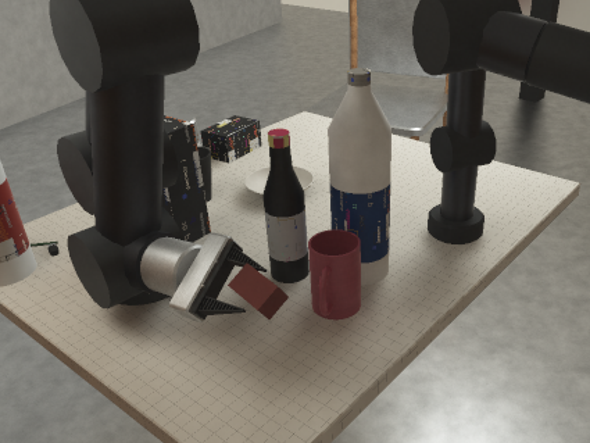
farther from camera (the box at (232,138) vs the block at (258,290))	box
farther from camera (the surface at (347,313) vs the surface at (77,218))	surface at (77,218)
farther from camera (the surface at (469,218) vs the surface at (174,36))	surface at (469,218)
